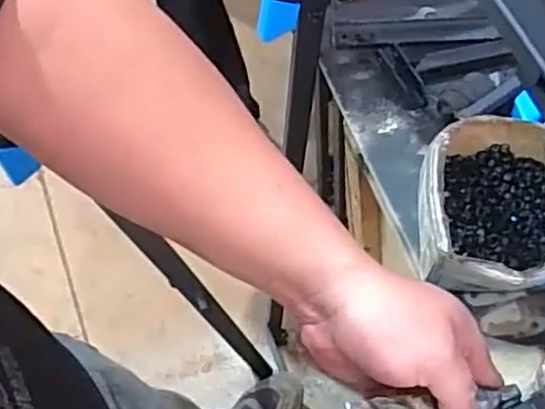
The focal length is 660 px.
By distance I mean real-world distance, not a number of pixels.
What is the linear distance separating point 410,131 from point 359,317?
1.340ft

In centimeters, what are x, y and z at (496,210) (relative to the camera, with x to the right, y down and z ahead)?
(22.3, 0.6, 63.9)

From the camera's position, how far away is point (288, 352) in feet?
4.648

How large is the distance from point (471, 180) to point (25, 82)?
0.442 m

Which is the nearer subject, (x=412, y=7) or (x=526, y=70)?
(x=526, y=70)

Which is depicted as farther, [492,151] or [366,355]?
[492,151]

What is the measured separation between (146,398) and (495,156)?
481 mm

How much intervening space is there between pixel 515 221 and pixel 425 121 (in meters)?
0.162

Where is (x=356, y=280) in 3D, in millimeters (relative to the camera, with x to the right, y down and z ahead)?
(46, 41, 357)

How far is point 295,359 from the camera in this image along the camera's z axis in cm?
140.7

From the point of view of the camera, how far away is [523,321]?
0.602 m

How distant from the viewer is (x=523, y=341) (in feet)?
1.947

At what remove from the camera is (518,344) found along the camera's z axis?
591mm

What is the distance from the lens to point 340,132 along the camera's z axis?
77.3 cm

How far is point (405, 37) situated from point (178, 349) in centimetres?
91.6

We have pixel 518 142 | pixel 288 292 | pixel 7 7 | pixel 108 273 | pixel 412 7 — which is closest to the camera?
pixel 7 7

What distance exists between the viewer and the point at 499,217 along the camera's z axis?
2.080ft

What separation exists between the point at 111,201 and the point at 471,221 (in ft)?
1.250

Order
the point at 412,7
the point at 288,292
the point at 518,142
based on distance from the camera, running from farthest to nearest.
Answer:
1. the point at 412,7
2. the point at 518,142
3. the point at 288,292

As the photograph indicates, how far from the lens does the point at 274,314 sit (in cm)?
143.2

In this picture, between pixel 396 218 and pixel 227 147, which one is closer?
pixel 227 147

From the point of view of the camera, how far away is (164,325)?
1507 mm

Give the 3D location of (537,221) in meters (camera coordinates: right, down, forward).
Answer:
(0.262, 0.016, 0.628)
